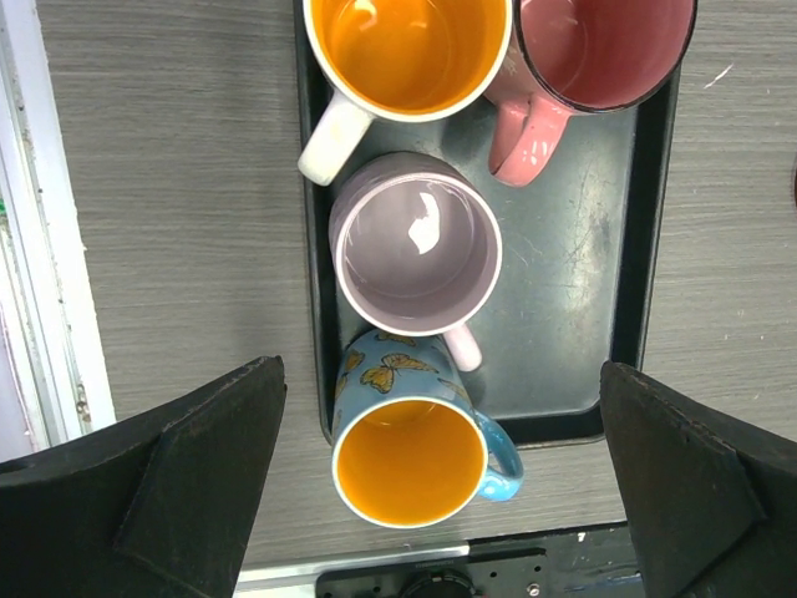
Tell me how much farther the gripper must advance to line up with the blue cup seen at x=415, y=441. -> Roughly 7.7 centimeters
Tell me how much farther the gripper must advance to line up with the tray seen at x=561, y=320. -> Roughly 17.3 centimeters
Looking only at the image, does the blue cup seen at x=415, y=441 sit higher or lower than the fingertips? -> Lower
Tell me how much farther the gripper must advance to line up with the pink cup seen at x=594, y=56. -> Roughly 24.4 centimeters
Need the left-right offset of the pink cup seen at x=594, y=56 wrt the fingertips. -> 9.2 centimeters right
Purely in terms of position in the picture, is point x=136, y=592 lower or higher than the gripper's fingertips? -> Lower
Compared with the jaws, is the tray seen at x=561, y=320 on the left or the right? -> Right
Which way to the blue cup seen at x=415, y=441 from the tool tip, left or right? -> Left
